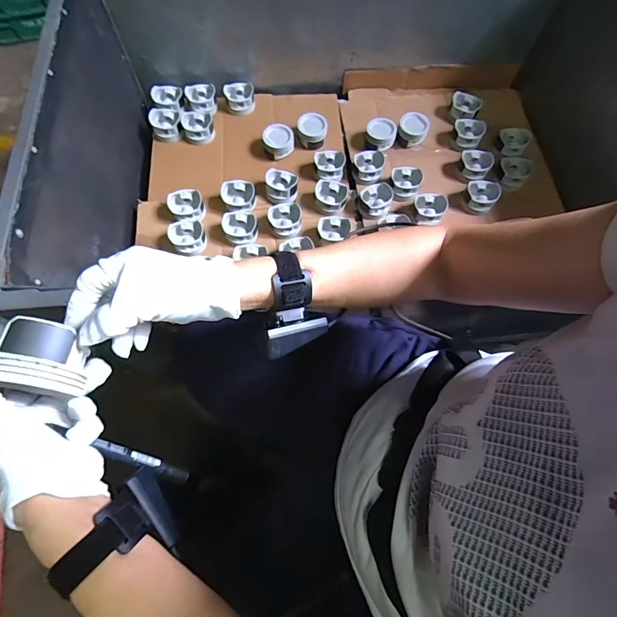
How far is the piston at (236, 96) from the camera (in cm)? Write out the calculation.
Edge pixels: (238, 82), (238, 114)
True span ≈ 8.5 cm
Apparent span = 114 - 82 = 32 px
Focal length ≈ 380 px
Depth = focal length · true span / apparent span = 380 · 8.5 / 32 = 100.9 cm
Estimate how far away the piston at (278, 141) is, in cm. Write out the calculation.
Edge pixels: (278, 123), (278, 160)
True span ≈ 9.4 cm
Apparent span = 160 - 123 = 37 px
Depth = focal length · true span / apparent span = 380 · 9.4 / 37 = 96.5 cm
